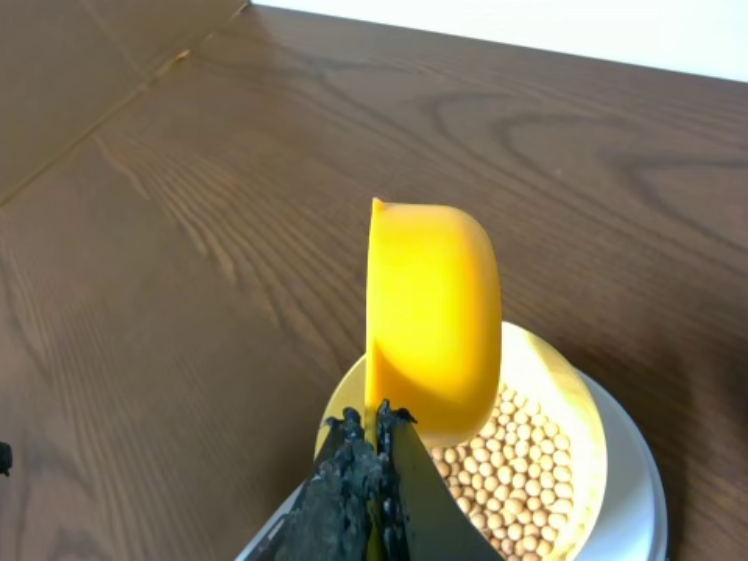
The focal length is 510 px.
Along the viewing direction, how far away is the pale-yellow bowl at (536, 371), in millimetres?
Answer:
221 mm.
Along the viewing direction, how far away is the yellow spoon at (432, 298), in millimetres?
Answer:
110 mm.
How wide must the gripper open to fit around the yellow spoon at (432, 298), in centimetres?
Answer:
3.1 cm.
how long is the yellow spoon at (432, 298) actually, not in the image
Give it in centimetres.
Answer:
5.6 cm.
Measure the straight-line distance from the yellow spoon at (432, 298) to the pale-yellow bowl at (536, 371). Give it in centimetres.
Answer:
13.3 cm.
